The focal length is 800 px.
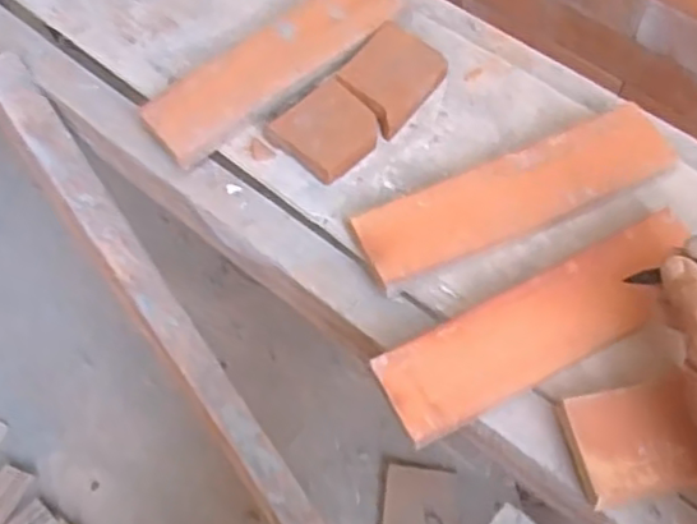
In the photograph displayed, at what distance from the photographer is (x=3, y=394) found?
1.552m

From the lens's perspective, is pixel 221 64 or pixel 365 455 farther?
pixel 365 455

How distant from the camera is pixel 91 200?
2.251ft

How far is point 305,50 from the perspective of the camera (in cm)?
60.7

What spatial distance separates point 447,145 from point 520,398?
0.196 m

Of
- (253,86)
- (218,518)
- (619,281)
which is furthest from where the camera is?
(218,518)

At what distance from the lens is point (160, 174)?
60.7 cm

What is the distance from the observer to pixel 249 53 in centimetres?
61.0

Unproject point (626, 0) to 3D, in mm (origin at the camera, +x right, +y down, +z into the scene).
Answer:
(299, -281, 853)

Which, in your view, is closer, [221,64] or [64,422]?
[221,64]

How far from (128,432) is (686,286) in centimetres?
122.7

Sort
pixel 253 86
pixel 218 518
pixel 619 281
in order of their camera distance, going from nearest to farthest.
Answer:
pixel 619 281, pixel 253 86, pixel 218 518

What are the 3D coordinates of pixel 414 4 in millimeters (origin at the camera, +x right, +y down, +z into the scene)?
(55, -214, 662)

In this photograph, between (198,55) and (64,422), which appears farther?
(64,422)

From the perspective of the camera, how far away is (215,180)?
599 millimetres

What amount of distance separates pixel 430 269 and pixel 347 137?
11.5 cm

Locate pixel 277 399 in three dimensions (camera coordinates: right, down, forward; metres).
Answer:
(-0.135, 0.262, 1.534)

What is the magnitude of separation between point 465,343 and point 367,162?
166mm

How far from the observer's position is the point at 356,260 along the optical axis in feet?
1.783

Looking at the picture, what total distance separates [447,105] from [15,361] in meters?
1.258

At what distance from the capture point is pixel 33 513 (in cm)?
140.4

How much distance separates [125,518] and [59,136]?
93.4 centimetres

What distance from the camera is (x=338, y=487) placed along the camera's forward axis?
1453 millimetres
